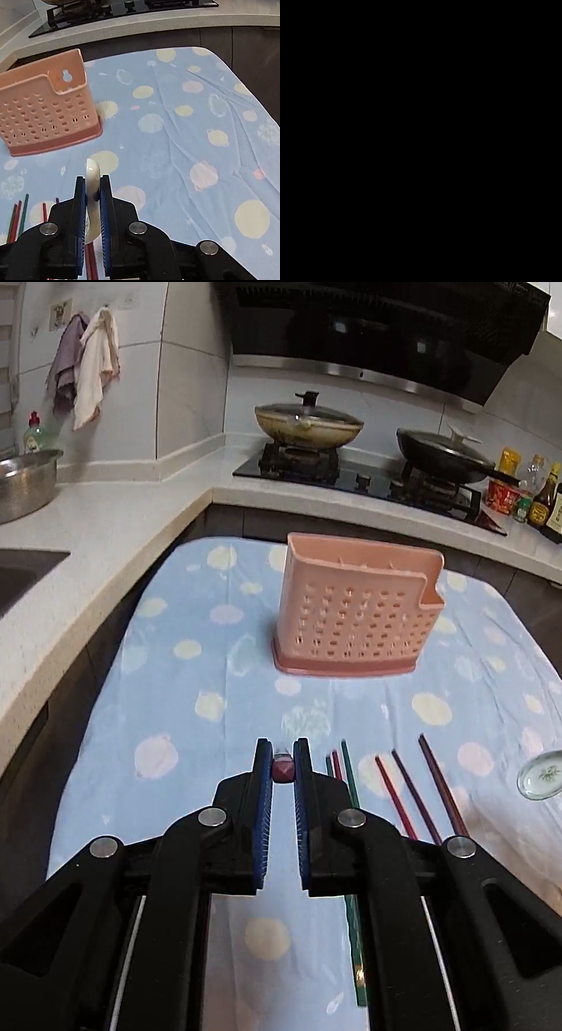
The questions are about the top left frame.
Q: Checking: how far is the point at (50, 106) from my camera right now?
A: 32.9 centimeters
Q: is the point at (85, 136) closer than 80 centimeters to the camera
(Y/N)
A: Y
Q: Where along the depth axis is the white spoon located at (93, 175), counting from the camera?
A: 11.2 centimeters
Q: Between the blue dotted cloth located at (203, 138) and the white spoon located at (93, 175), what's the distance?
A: 28.0 centimeters
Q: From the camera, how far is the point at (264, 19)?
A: 61.7 centimeters
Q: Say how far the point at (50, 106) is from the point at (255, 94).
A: 81.0 centimeters
